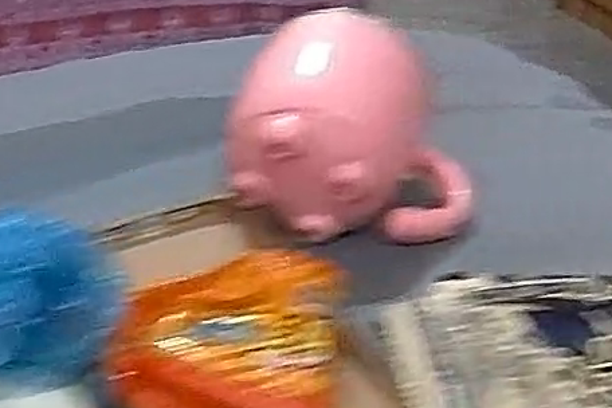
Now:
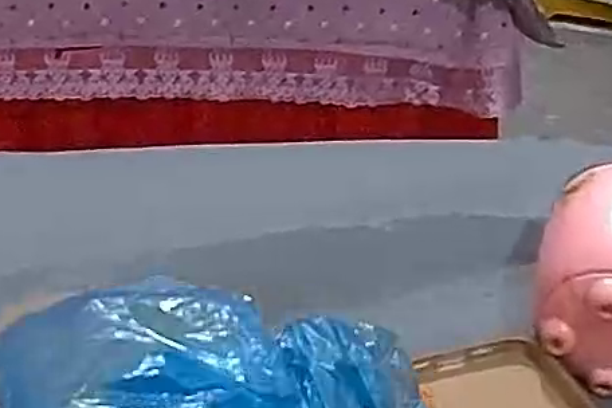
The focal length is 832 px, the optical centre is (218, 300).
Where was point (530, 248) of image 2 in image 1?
hidden
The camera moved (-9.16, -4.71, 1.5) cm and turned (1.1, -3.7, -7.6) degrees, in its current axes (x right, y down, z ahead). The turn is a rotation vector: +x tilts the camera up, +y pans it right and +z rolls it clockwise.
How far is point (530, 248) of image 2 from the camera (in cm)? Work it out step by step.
Same point in image 1: hidden, so can't triangulate
Depth by eye ≈ 36.0 cm
